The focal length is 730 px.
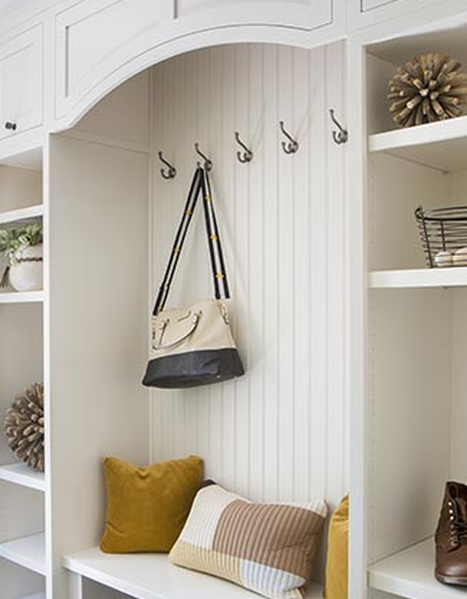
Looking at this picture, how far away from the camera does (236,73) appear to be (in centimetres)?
264

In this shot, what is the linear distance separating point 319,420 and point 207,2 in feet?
4.21

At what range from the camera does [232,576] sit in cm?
227

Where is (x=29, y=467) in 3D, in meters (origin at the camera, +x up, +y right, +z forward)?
(-0.67, -0.81, 2.77)

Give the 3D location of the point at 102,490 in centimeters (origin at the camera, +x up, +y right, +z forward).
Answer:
(-72, -49, 267)

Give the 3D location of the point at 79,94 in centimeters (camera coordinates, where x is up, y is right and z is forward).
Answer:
(68, -51, 243)

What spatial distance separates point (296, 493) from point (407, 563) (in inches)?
27.2

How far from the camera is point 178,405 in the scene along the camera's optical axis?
278cm

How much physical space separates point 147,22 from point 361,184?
0.94 m

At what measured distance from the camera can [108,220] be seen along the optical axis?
2.74 m

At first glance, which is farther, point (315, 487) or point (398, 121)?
point (315, 487)

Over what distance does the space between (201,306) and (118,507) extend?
0.80m

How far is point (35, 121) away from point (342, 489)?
5.49 ft

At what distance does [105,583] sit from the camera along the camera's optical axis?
7.85 feet

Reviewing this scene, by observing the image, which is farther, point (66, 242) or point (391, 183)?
point (66, 242)

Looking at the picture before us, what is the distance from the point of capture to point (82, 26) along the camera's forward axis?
247 centimetres

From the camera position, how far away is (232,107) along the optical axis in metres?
2.64

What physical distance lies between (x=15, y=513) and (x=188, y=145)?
1.65 meters

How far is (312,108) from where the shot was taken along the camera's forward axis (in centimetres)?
240

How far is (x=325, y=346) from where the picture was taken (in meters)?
2.33

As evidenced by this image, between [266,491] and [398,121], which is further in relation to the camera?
[266,491]
